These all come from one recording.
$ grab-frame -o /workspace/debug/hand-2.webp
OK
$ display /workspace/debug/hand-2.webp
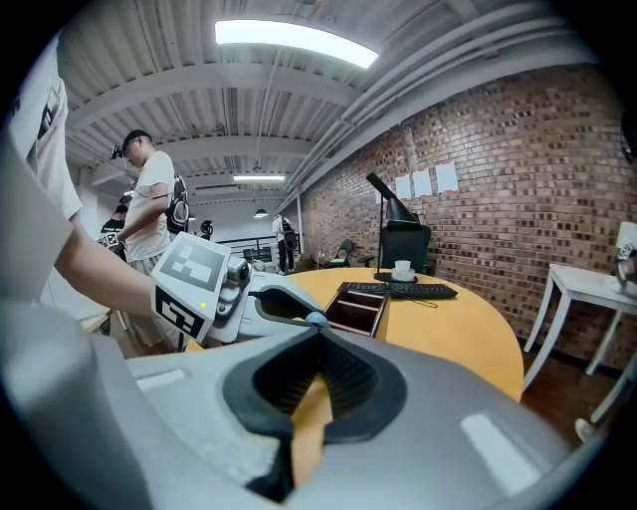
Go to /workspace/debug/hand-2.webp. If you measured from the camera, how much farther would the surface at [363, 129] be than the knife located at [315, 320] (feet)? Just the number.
6.0
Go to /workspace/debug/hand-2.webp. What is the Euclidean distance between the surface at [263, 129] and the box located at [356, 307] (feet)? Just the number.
10.8
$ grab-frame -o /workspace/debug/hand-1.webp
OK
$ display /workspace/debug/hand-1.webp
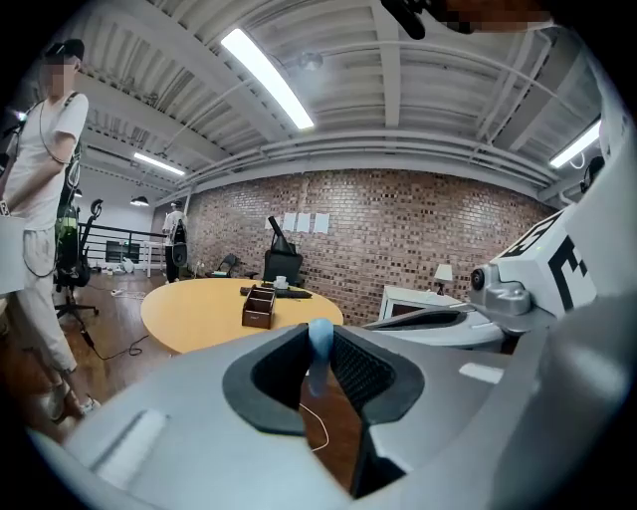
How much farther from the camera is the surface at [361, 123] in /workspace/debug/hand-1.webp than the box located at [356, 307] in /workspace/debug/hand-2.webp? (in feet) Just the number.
4.7
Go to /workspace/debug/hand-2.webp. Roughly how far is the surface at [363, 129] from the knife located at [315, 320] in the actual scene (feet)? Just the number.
9.5
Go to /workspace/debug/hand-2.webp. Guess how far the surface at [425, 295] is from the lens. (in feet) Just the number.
1.5
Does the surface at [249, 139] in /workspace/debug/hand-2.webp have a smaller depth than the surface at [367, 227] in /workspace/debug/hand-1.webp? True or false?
False.
